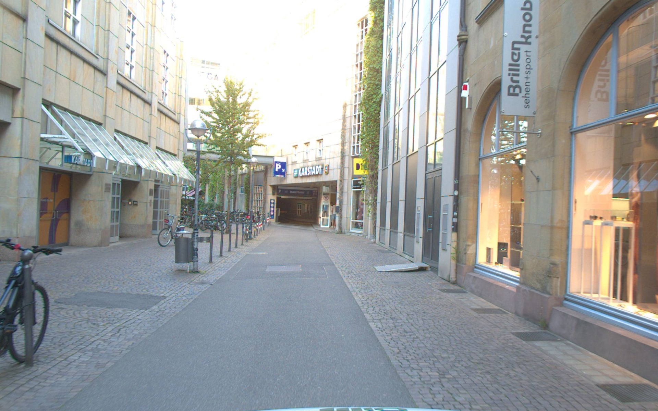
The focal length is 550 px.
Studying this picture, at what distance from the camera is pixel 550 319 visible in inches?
285

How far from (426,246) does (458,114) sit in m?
4.14

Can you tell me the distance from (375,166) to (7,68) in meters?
16.0

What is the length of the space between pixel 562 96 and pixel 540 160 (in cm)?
95

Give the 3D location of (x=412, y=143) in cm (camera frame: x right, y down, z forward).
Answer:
(236, -169, 1677)

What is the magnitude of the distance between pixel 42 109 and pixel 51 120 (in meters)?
0.36

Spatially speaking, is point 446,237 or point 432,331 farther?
point 446,237

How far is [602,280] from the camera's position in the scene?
684 cm

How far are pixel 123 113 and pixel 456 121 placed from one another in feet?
43.6

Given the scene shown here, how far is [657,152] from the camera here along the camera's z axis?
6.76 metres

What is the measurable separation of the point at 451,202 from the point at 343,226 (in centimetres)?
2255

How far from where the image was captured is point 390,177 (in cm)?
2115

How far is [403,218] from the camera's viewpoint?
1810 centimetres

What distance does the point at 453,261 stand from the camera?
1161 cm

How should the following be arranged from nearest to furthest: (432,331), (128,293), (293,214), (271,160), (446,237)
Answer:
(432,331), (128,293), (446,237), (271,160), (293,214)

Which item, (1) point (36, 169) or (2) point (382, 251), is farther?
(2) point (382, 251)

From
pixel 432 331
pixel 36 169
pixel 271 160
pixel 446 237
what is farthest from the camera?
pixel 271 160

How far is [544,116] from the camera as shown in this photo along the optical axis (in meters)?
7.70

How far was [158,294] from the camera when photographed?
32.6 ft

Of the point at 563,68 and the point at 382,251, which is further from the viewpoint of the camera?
the point at 382,251

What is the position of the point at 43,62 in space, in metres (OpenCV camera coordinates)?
(-7.36, -3.37, 13.99)

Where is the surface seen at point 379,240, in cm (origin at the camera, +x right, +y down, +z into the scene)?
(196, 158, 2388)

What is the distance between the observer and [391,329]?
23.1ft
